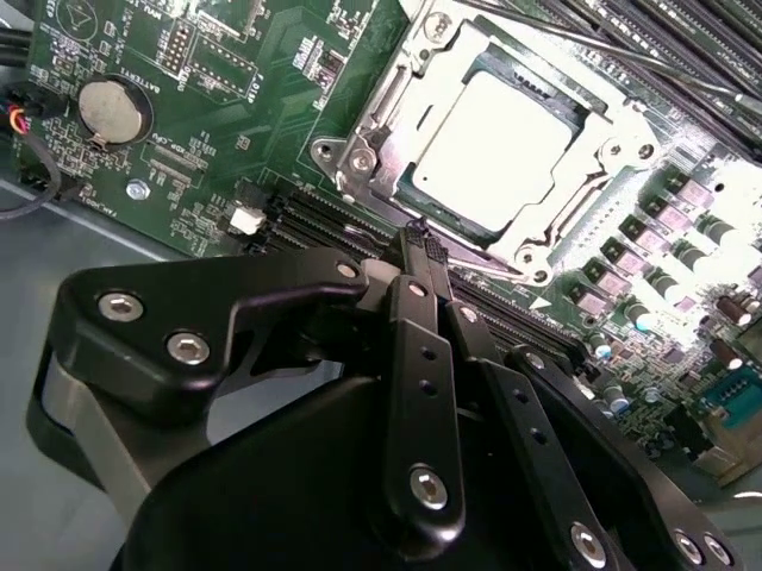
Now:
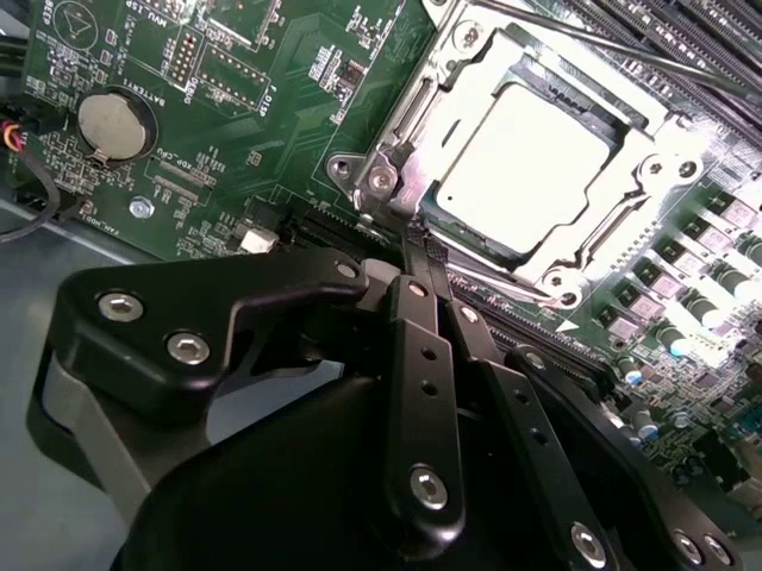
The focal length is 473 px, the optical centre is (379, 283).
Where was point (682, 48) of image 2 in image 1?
[636, 38]
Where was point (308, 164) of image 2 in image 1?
[294, 148]
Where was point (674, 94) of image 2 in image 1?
[631, 81]
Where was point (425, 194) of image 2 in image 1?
[402, 175]
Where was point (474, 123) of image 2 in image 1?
[446, 108]
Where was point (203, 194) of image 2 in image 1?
[195, 177]
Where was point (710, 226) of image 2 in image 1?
[668, 205]
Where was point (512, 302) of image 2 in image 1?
[488, 280]
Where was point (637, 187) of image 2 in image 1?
[600, 168]
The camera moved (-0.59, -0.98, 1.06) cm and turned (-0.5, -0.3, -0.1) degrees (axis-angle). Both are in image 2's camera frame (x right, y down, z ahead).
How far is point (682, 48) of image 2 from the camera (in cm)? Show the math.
Match in image 1: (636, 38)
Lens distortion: small
With the camera's turn undone = (636, 38) rotated by (0.5, 0.3, 0.1) degrees = (641, 32)
Disparity in x = 641 - 682 = -41 px
Pixels from centre = 641 - 379 = 262 px
Depth = (focal length * move right - pixels from centre * move ahead) / disparity = (473 * (-0.59) - 262 * 1.06) / (-41) = (-279.07 - 277.72) / (-41) = -556.79 / (-41) = 13.6 cm
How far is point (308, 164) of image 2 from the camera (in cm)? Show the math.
Match in image 1: (294, 148)
Lens distortion: small
With the camera's turn undone = (294, 148) rotated by (0.5, 0.3, 0.1) degrees = (297, 144)
Disparity in y = 144 - 164 = -20 px
Pixels from centre = 144 - 283 = -139 px
Depth = (focal length * move down - pixels from centre * move ahead) / disparity = (473 * (-0.98) - (-139) * 1.06) / (-20) = (-463.54 - (-147.34)) / (-20) = -316.2 / (-20) = 15.8 cm
